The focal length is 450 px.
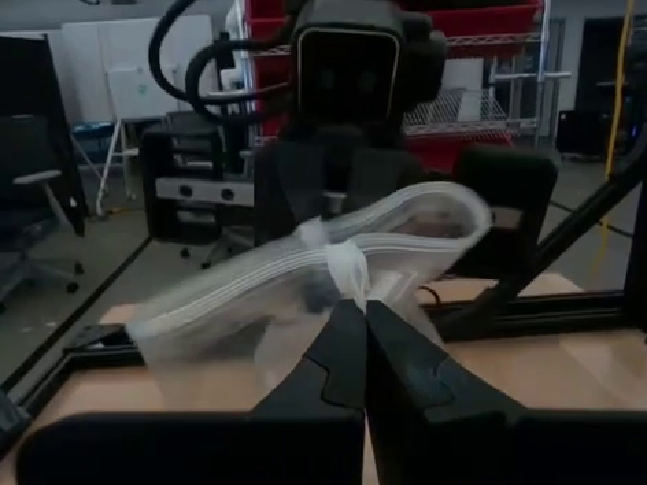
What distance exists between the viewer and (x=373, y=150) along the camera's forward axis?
0.649ft

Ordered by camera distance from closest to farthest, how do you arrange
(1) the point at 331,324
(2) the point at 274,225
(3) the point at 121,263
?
(1) the point at 331,324, (2) the point at 274,225, (3) the point at 121,263

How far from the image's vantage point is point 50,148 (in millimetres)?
2718

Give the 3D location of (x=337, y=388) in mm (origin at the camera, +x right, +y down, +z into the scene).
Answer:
(2, 21, 63)

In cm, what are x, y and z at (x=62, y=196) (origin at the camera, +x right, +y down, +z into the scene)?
(-165.2, -29.0, 278.5)

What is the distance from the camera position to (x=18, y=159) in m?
2.67

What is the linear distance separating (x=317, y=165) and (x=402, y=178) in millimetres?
36

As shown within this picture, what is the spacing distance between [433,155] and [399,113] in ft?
6.08

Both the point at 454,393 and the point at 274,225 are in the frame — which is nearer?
the point at 454,393

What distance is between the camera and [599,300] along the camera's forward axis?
1.983ft

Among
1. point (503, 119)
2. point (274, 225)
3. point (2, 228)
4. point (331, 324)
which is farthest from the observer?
point (2, 228)

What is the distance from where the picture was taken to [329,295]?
5.39 inches

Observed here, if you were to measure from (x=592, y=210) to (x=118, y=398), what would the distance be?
593 mm

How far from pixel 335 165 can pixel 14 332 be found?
8.927 ft

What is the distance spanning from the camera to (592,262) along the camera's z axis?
2.82 meters

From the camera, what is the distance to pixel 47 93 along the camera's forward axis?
375.3 centimetres

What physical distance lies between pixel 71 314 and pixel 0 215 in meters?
0.79

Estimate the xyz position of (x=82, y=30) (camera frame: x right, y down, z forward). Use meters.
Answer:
(-2.331, -2.051, 4.262)

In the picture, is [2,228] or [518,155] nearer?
[518,155]

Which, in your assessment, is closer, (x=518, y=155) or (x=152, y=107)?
(x=518, y=155)

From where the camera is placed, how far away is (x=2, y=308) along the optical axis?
8.493ft

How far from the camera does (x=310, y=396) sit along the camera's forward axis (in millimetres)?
61

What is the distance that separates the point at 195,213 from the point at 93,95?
4.97 m
